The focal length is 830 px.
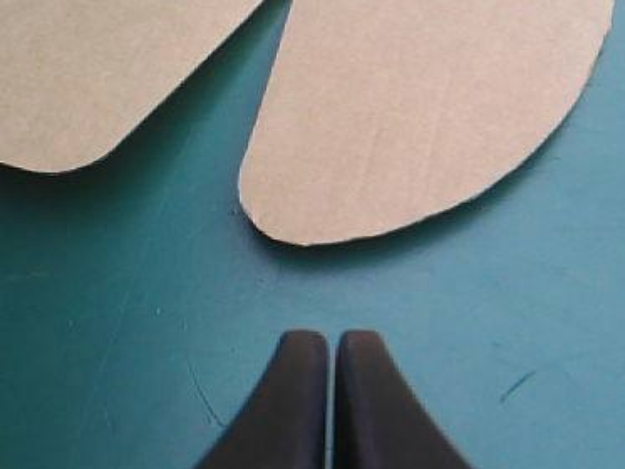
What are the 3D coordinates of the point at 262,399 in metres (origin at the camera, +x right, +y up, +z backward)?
(-0.006, -0.019, -0.098)

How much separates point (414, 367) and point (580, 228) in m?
0.06

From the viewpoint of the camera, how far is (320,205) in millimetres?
227

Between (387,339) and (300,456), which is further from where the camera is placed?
(387,339)

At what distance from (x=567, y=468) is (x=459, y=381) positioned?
32mm

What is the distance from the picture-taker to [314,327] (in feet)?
0.72

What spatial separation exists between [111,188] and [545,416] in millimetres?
132

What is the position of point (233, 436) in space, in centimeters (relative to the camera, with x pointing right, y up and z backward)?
(-0.8, -2.1, -9.0)

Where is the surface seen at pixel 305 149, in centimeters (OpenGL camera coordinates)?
(-0.2, 2.4, -23.3)

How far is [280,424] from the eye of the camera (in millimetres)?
92

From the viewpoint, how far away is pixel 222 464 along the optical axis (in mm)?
85

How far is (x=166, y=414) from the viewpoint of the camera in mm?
218

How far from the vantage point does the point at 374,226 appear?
22.4 centimetres

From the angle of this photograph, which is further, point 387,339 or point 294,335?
point 387,339

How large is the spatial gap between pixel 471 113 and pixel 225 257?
81mm

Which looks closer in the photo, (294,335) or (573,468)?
(294,335)

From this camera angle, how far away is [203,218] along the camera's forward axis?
23.3 cm

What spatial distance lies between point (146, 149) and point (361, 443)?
167 millimetres

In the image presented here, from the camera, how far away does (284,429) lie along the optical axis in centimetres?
9.1

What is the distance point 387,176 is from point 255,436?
0.15 metres

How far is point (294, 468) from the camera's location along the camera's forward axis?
8.4cm
